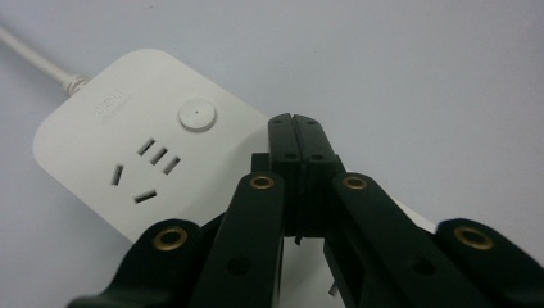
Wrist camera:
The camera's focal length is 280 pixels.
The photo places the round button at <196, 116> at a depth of 4.4 inches.
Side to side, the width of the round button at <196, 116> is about 0.6 inches.
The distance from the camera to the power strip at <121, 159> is 4.1 inches.
